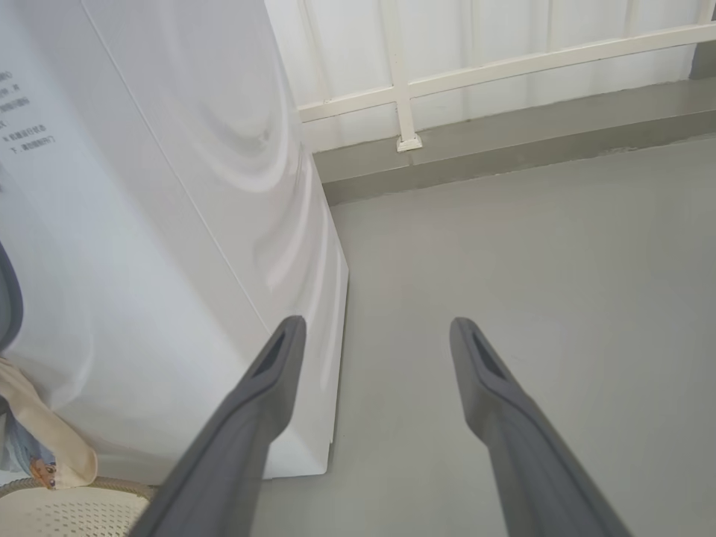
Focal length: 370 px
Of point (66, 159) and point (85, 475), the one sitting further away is point (85, 475).
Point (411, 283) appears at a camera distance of 0.75 m.
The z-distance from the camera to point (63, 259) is 0.26 m.
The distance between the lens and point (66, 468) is 0.38 m.
